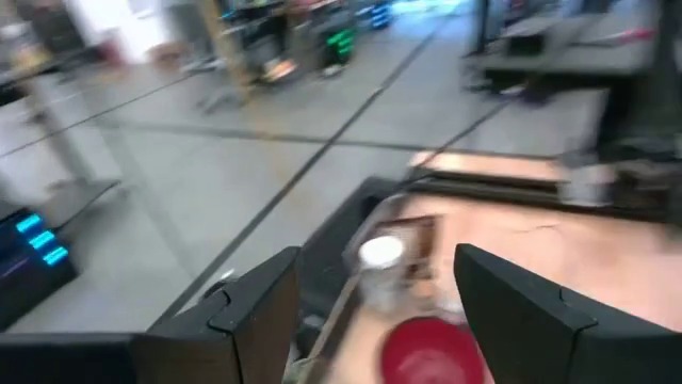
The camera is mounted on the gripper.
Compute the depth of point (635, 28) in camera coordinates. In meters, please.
0.936 meters
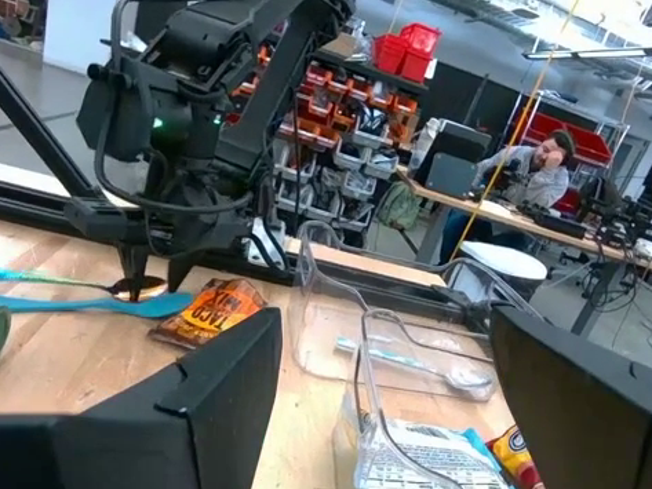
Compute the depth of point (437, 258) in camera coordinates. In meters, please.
2.617 meters
